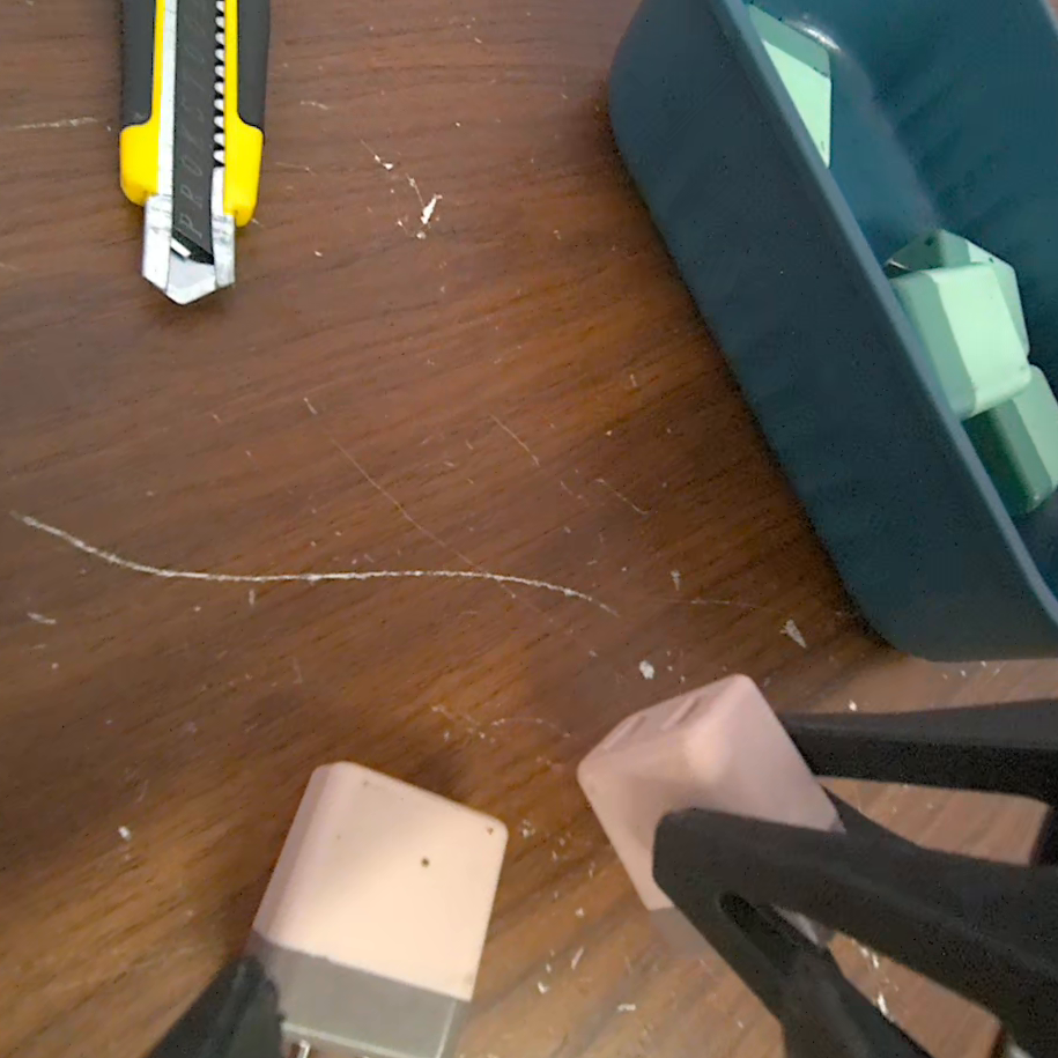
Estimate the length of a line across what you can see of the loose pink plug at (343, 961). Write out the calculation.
Real span ≈ 4.2 cm
Endpoints: (254, 927), (466, 1009)
Span in pixels = sqrt((466 - 254)^2 + (1009 - 927)^2) = 227 px
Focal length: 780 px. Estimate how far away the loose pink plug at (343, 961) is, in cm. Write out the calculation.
Depth = focal length * real span / span in pixels = 780 * 4.2 / 227 = 14.4 cm
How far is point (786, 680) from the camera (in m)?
0.237
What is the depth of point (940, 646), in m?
0.234
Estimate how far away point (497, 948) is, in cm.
17.9
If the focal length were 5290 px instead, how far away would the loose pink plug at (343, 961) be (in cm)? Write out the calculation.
Depth = focal length * real span / span in pixels = 5290 * 4.2 / 227 = 97.9 cm
